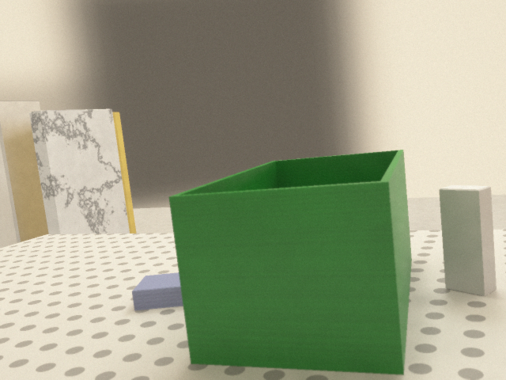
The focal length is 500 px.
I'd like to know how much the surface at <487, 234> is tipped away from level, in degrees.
roughly 90 deg

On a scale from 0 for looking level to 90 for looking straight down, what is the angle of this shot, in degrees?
roughly 7 deg

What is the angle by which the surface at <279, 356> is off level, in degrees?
roughly 90 deg

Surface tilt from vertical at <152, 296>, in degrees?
roughly 0 deg

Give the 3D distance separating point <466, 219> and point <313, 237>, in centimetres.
roughly 14.0 centimeters

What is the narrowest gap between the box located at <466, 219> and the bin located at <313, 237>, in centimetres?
roughly 2.4 centimeters

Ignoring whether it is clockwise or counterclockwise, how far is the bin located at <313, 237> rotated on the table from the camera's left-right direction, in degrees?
roughly 72 deg

